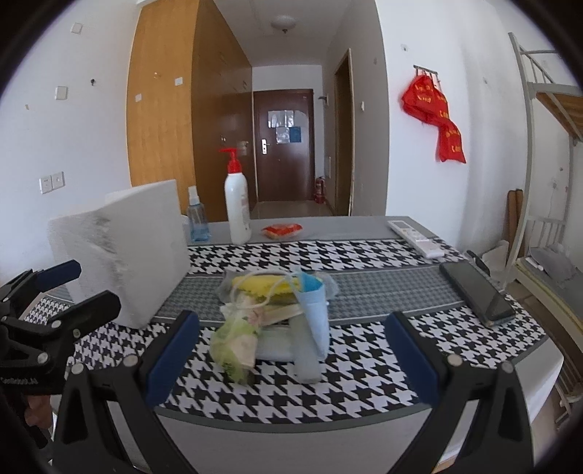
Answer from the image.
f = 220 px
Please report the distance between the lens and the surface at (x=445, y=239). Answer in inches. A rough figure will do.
57 in
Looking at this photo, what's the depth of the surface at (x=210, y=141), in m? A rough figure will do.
1.58 m
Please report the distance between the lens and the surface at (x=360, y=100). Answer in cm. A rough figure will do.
154 cm
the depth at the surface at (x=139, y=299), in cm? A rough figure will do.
22 cm
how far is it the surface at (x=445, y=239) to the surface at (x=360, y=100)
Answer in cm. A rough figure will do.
135 cm
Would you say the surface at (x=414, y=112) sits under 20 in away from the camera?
nope
